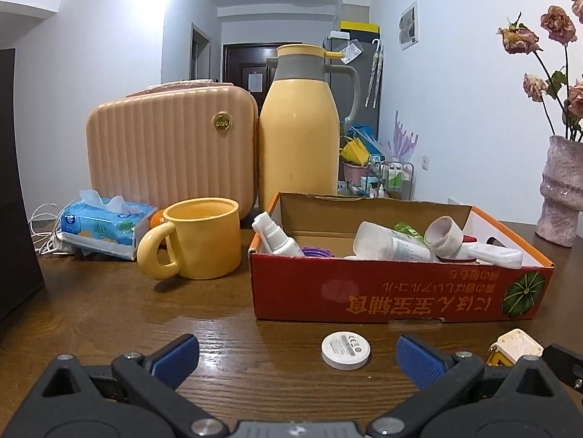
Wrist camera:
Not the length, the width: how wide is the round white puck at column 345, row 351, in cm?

That'd be about 4.0cm.

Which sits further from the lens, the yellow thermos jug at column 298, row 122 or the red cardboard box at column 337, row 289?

It's the yellow thermos jug.

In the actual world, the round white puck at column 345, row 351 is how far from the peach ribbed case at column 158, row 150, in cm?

I'd say 41.0cm.

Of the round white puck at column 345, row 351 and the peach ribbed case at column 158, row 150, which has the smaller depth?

The nearer one is the round white puck.

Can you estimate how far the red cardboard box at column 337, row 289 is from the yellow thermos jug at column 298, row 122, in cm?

About 29.5cm, straight-line.

